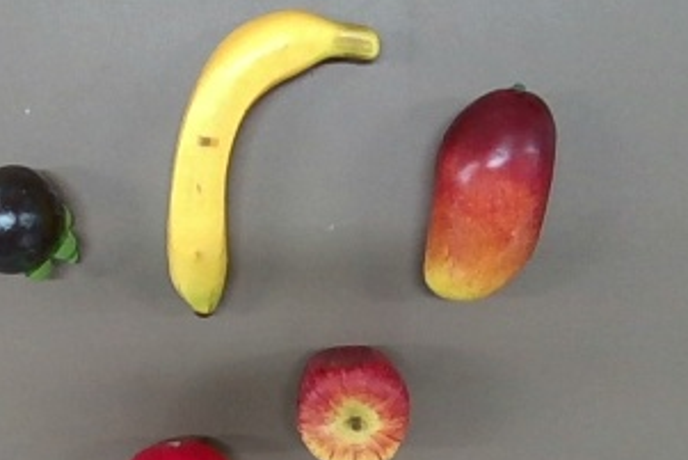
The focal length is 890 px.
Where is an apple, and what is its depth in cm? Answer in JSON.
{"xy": [353, 387], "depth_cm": 49.7}
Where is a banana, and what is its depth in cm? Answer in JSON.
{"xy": [266, 51], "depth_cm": 48.6}
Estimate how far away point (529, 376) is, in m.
0.545
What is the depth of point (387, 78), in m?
0.514
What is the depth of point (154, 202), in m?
0.538
